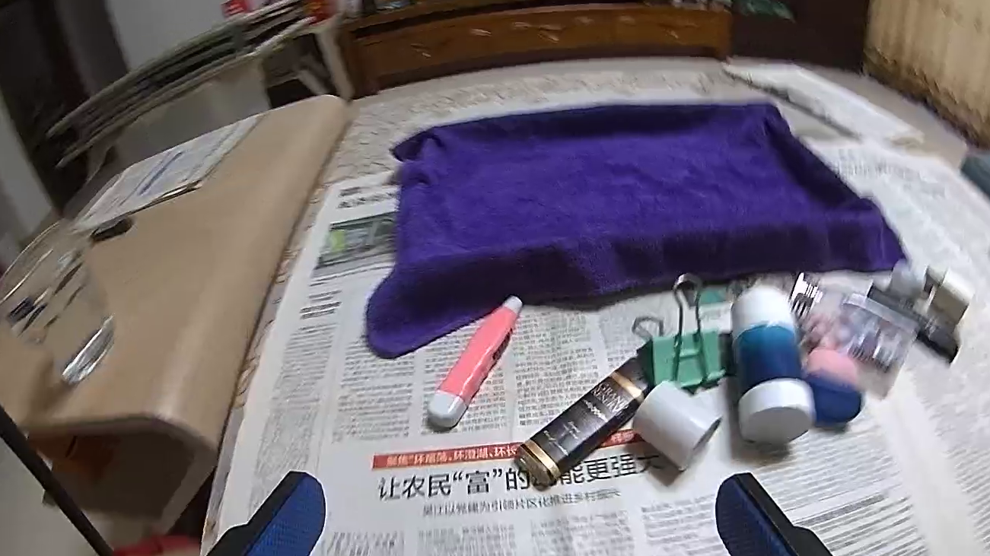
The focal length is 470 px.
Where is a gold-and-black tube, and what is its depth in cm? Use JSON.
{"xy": [581, 427], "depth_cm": 21.1}
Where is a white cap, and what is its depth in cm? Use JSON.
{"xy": [676, 424], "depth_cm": 18.9}
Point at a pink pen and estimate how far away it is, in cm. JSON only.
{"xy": [474, 363], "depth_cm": 23.9}
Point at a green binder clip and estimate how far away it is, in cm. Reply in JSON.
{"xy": [684, 351], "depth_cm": 22.3}
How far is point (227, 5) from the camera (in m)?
1.551
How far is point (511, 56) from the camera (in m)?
1.834
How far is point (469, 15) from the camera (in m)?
1.696
